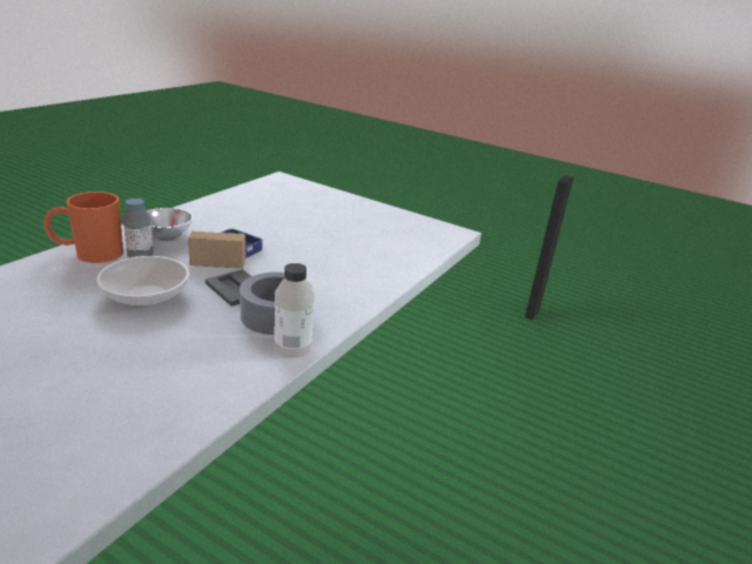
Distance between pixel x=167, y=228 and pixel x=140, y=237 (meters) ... 0.060
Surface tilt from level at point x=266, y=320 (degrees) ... 90
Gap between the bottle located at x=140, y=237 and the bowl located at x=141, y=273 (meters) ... 0.066
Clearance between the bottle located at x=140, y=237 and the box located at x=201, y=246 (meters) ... 0.071
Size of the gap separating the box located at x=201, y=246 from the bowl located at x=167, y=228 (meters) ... 0.056
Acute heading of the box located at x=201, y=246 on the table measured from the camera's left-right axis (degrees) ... 3
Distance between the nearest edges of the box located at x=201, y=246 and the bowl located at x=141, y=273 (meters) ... 0.052
